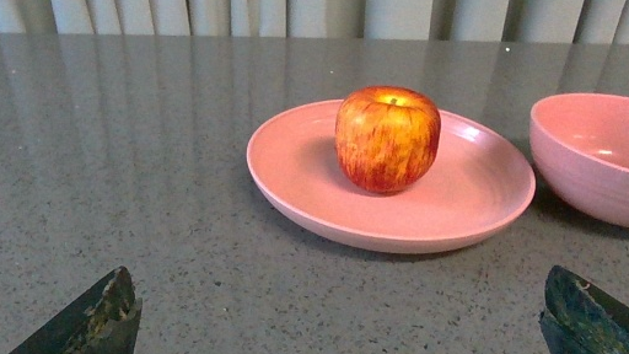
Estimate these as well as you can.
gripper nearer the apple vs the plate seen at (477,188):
the apple
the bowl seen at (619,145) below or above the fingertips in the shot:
above
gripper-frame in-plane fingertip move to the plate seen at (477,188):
12.5 cm to the right, 11.3 cm down
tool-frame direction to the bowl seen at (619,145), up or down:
down
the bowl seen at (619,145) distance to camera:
37.1 cm
